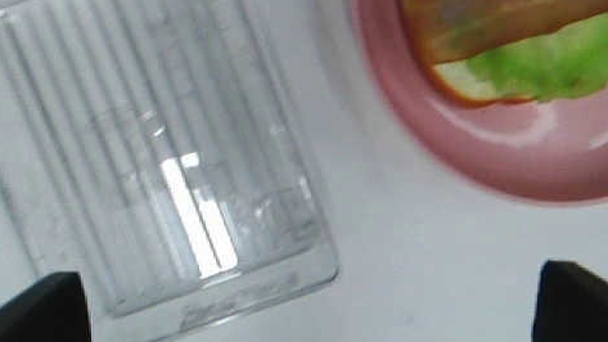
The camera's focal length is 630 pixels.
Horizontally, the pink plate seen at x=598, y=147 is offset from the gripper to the right.
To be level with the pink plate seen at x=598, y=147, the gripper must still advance 0.217 meters.
